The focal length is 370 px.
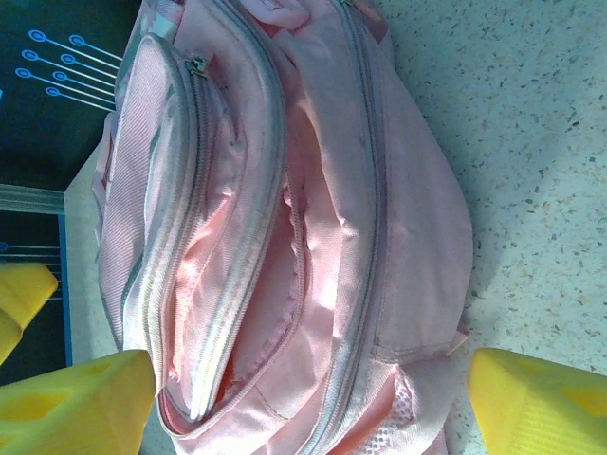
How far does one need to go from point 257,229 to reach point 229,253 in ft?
0.06

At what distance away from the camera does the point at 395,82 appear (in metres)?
0.20

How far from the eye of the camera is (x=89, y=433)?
6.9 cm

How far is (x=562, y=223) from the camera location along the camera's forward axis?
187 millimetres

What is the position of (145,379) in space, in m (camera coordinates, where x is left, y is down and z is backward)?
(0.039, 0.036, -0.090)

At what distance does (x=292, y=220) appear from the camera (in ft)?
0.62

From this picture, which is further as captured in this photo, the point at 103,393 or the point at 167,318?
the point at 167,318

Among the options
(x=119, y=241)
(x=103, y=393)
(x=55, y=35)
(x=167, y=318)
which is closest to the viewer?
(x=103, y=393)

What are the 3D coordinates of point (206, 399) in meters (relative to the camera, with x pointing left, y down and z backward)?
(0.052, 0.090, -0.196)

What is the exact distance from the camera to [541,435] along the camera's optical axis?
0.217 ft

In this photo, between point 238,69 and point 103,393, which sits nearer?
point 103,393

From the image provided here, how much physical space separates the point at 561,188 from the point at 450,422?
0.14 meters

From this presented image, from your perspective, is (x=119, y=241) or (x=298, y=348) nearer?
(x=298, y=348)

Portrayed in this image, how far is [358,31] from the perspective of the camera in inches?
7.70

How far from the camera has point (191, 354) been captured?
0.610ft

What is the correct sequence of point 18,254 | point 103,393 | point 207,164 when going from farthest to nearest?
point 18,254 > point 207,164 > point 103,393

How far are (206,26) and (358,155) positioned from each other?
0.373 feet

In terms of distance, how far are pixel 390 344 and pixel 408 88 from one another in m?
0.17

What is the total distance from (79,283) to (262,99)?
0.65m

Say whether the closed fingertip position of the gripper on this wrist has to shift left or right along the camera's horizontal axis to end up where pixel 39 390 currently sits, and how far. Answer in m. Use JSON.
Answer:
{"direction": "left", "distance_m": 0.053}

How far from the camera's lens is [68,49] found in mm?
490

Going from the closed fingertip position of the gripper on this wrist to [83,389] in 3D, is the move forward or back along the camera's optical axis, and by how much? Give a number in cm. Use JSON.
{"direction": "back", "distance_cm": 2.3}

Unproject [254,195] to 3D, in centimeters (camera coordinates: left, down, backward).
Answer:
(2.1, -1.5, -15.9)

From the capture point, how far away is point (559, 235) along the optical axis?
18.7 centimetres

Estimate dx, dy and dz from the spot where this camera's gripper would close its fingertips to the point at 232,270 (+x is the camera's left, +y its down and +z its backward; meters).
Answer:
(0.033, -0.017, -0.071)

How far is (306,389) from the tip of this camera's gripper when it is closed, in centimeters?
11.5

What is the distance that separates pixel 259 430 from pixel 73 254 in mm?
646
